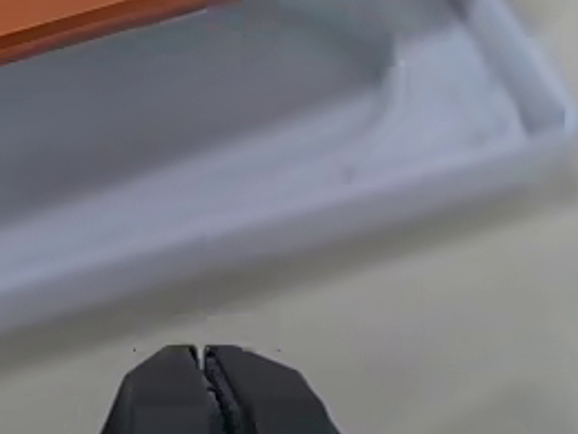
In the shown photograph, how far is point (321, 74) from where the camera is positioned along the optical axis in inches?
9.44

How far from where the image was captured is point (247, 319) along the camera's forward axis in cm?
19.5

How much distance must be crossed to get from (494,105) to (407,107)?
0.024 meters

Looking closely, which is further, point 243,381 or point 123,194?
point 123,194

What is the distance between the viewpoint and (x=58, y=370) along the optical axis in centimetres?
17.6

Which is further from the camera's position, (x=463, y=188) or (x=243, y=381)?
(x=463, y=188)

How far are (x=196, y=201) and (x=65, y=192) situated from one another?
0.031 meters

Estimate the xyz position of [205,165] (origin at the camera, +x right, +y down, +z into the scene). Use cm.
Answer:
(-2.1, -1.2, 21.6)

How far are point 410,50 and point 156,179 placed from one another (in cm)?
8.4

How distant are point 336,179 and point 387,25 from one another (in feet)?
0.178

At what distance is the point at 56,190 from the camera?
7.88 inches

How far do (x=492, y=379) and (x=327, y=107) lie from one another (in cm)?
8.0

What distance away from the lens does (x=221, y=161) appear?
0.217 m

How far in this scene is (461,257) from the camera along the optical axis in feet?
0.719

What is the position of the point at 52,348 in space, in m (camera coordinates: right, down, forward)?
(-0.050, 0.027, 0.179)

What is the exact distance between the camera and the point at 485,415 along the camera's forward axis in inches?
7.66

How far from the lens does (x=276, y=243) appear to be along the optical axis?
208 mm

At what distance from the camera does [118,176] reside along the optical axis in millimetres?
207

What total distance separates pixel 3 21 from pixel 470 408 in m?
0.124

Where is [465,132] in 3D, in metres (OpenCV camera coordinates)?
(0.044, -0.021, 0.241)
